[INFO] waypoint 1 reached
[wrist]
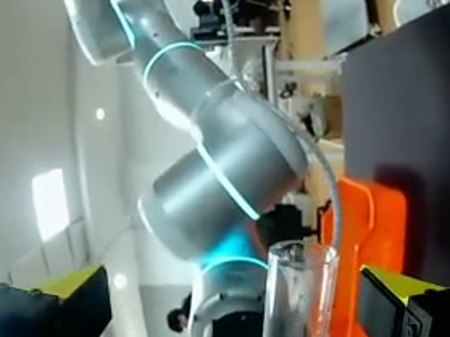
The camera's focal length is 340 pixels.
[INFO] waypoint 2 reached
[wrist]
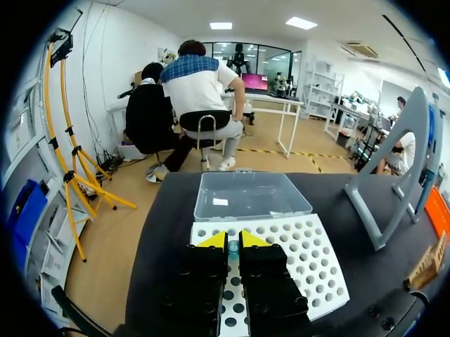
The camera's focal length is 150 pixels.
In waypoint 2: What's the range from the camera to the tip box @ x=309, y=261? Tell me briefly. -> Approximately 10 cm.
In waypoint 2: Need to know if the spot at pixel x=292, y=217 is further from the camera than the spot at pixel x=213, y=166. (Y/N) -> N
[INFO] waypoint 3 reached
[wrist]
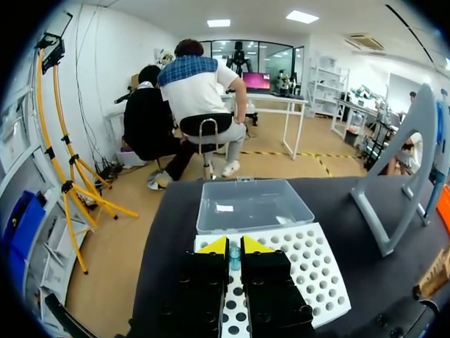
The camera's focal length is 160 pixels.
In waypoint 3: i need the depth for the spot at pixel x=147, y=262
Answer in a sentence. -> That's 16 cm.
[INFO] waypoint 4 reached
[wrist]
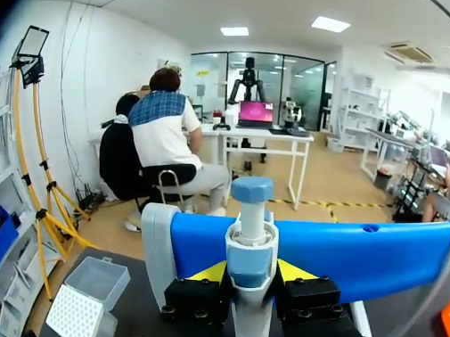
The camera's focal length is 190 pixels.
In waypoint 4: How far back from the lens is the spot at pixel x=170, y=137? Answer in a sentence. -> That's 98 cm.
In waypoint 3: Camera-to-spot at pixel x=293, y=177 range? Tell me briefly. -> About 152 cm.
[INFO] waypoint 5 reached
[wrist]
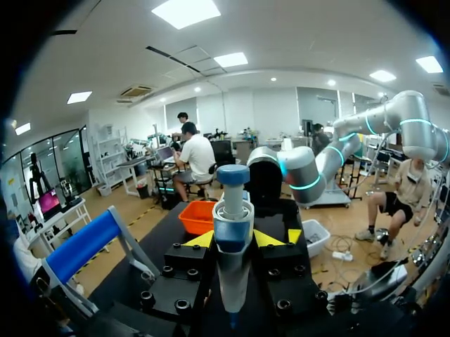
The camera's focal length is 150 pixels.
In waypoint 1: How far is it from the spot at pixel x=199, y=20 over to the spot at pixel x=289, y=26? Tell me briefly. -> Roughly 146 cm.
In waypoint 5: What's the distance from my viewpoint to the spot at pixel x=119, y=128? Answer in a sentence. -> Its depth is about 382 cm.
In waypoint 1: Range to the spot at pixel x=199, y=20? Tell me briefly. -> Close to 473 cm.
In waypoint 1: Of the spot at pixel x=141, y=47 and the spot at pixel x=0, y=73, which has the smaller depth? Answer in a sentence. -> The spot at pixel x=141, y=47 sits closer.
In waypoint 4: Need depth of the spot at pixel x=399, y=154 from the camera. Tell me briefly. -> Roughly 309 cm.
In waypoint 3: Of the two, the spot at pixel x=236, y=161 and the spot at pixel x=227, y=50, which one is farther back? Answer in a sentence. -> My answer is the spot at pixel x=227, y=50.
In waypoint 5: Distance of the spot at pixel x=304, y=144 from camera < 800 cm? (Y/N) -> Y
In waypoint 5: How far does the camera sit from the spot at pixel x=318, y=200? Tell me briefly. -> Maybe 191 cm.
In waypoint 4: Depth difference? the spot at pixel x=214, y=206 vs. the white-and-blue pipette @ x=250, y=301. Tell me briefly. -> Something like 151 cm.
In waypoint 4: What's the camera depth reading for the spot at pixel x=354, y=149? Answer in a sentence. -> It's roughly 369 cm from the lens.
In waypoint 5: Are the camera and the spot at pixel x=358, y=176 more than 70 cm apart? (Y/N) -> Y
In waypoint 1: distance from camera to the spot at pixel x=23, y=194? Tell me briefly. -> Close to 251 cm.
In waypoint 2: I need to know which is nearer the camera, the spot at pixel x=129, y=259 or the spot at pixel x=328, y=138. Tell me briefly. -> The spot at pixel x=129, y=259, it seems.
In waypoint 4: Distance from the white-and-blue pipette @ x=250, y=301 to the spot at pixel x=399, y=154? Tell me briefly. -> Roughly 512 cm in a straight line.
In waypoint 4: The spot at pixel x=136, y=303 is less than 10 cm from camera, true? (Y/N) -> N
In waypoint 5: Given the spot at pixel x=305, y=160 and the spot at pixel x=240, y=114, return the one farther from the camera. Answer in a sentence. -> The farther one is the spot at pixel x=240, y=114.
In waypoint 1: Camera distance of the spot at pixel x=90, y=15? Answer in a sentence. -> It's roughly 48 cm from the lens.
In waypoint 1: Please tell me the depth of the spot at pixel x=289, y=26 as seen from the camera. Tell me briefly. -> Approximately 401 cm.
